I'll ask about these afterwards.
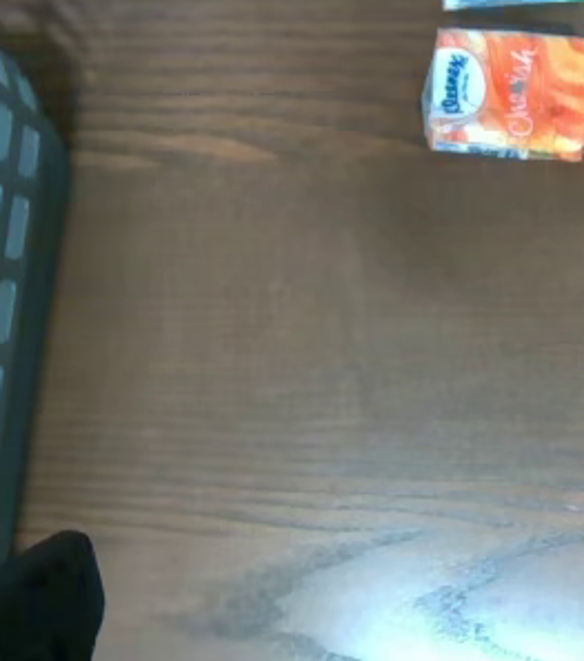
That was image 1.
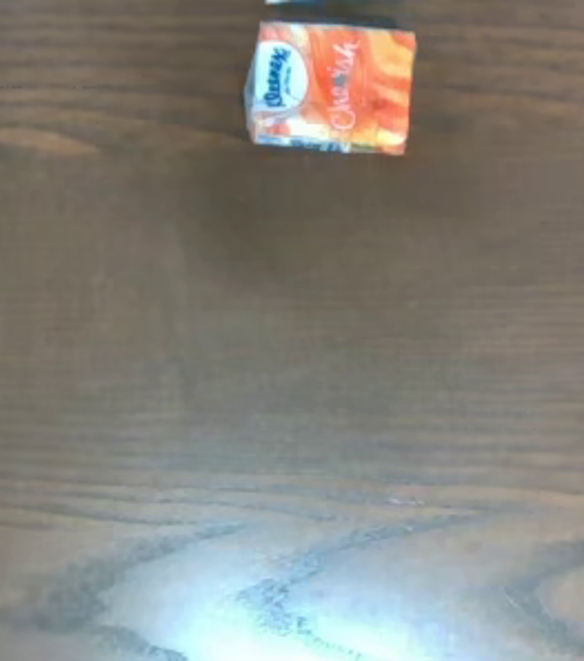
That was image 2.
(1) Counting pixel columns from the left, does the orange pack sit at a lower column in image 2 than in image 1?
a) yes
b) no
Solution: a) yes
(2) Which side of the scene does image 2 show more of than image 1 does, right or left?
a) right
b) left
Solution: a) right
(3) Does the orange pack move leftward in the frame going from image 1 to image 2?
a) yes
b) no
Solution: a) yes
